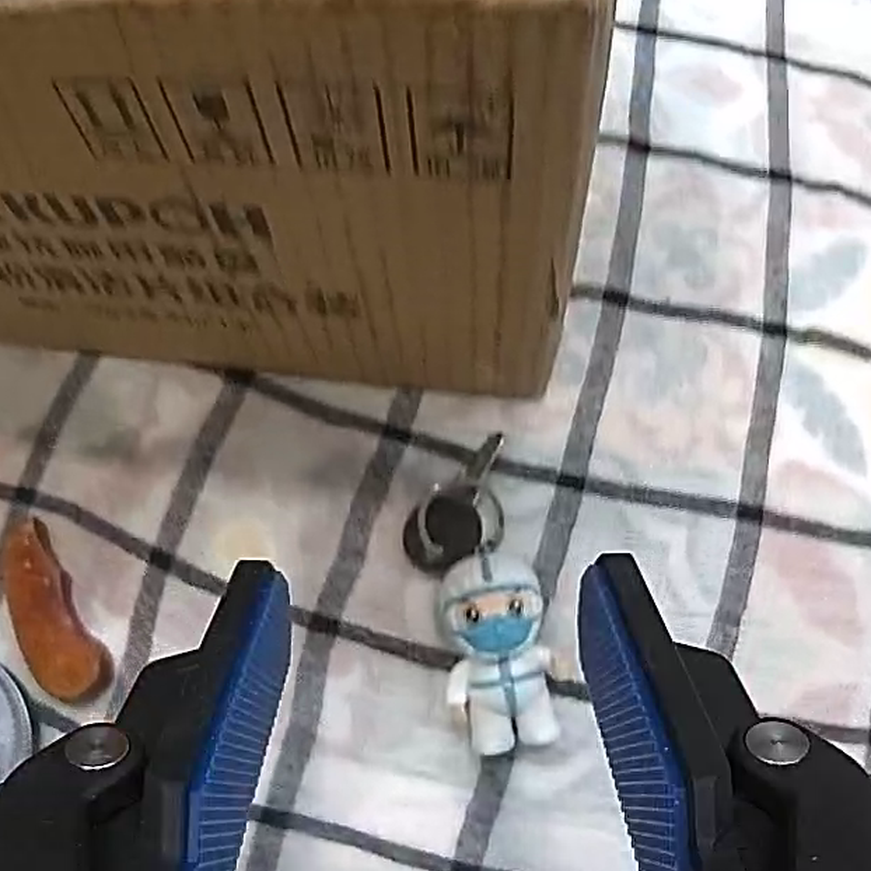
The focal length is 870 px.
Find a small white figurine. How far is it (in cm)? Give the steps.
Pixel: (490, 598)
Opposite edges: (459, 657), (545, 647)
Apparent span = sqrt((545 - 459)**2 + (657 - 647)**2) = 87 px
Physical span ~ 2.2 cm
Distance = focal length * physical span / apparent span = 870 * 2.2 / 87 = 22.0 cm
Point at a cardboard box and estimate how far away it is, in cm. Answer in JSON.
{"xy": [188, 163], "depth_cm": 15.7}
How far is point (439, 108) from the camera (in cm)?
13.4
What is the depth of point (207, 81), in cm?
13.4
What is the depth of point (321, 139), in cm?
14.5
